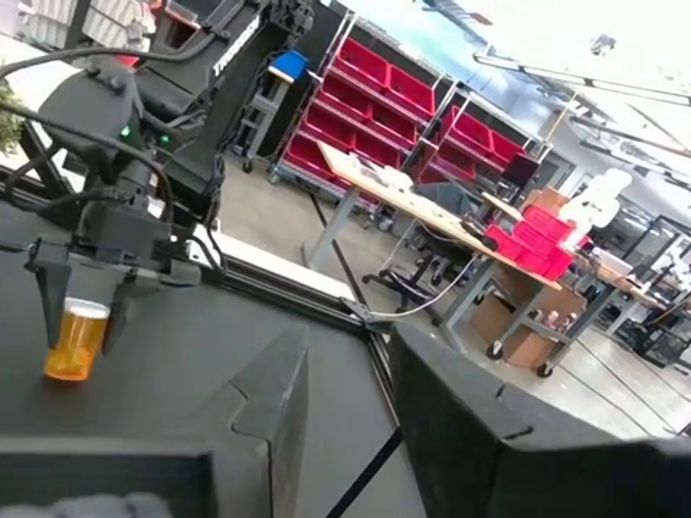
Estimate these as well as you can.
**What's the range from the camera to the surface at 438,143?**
Roughly 4.6 metres.

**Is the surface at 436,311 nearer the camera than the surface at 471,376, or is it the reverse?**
The surface at 471,376.

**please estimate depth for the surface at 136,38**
Roughly 2.3 metres.

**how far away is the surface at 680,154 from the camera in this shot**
Roughly 5.1 metres.

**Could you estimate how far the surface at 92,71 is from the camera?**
Roughly 0.3 metres.

